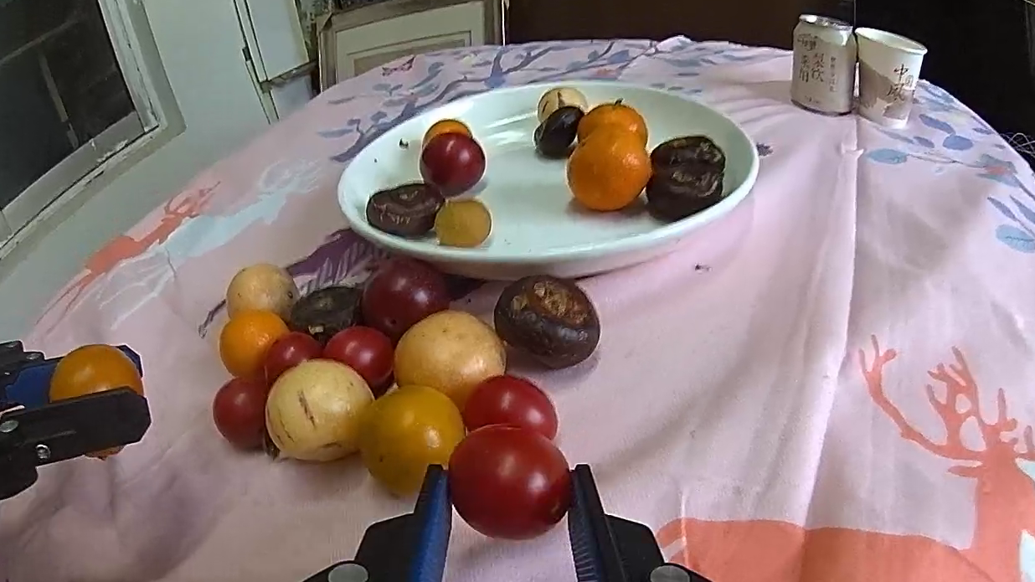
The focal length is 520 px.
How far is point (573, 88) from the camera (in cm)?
36.2
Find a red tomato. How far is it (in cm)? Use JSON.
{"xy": [509, 481], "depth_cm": 11.4}
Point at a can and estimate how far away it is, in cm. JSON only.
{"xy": [821, 42], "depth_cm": 34.1}
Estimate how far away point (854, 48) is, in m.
0.336
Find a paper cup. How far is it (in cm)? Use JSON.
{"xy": [886, 57], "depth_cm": 30.9}
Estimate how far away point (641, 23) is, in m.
1.043
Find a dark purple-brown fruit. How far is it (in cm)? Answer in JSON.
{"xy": [547, 318], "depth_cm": 19.6}
